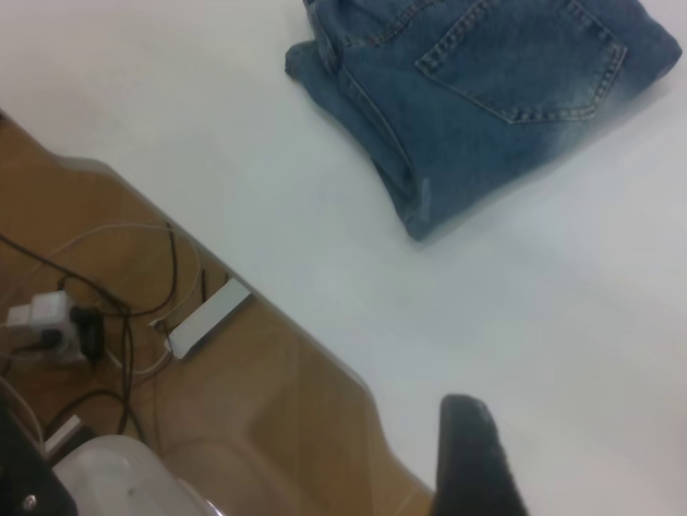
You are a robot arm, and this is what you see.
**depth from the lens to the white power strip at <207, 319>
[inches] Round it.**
61 inches.

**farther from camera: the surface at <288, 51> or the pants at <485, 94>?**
The surface at <288, 51>.

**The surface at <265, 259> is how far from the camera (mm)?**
515 millimeters.

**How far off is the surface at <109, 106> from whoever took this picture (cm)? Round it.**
63 centimeters.

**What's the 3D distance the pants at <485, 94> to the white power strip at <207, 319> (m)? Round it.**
1.16 meters.

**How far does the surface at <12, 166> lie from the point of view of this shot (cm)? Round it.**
194 centimeters.

